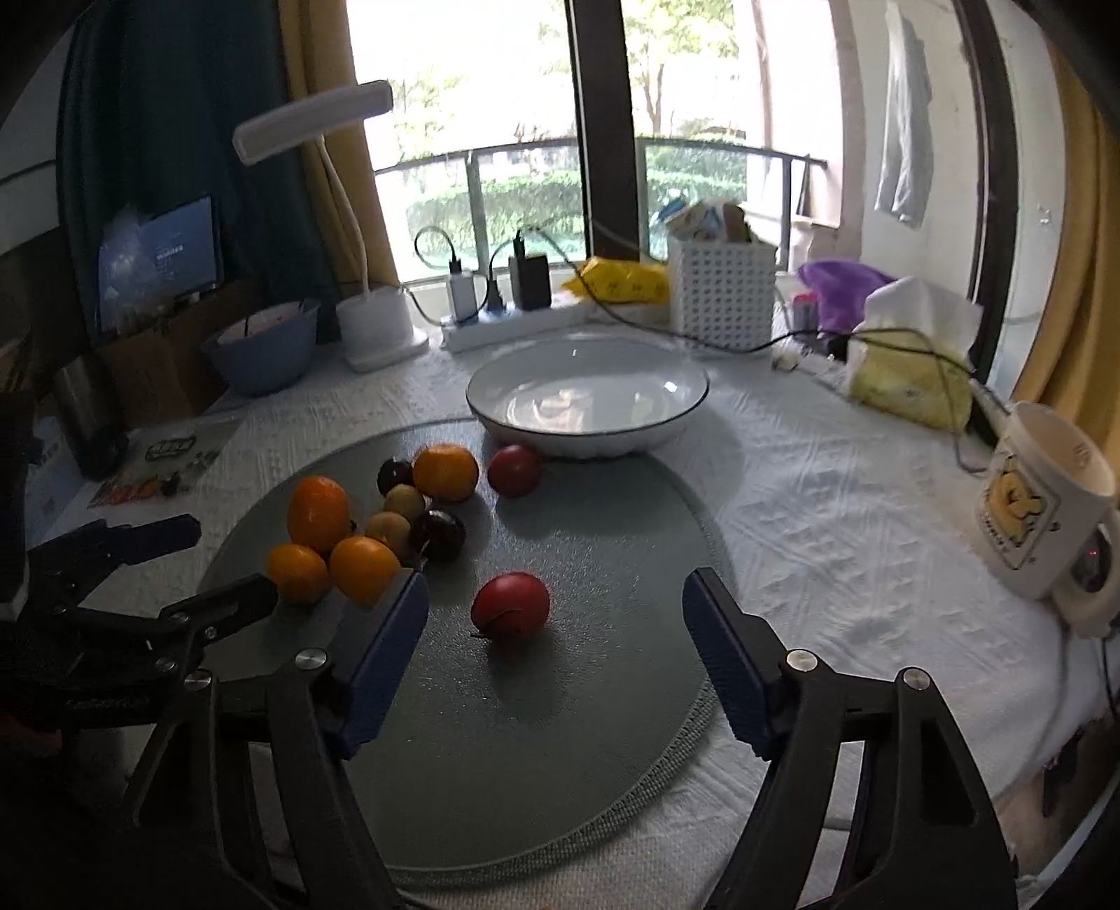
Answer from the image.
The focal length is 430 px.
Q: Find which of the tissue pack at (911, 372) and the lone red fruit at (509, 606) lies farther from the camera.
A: tissue pack
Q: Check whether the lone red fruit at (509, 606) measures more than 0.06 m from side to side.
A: Nope
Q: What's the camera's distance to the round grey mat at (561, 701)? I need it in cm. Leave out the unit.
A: 15.0
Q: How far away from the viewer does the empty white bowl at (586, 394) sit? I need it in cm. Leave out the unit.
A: 34.4
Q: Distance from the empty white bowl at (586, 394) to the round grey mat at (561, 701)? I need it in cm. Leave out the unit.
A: 24.4
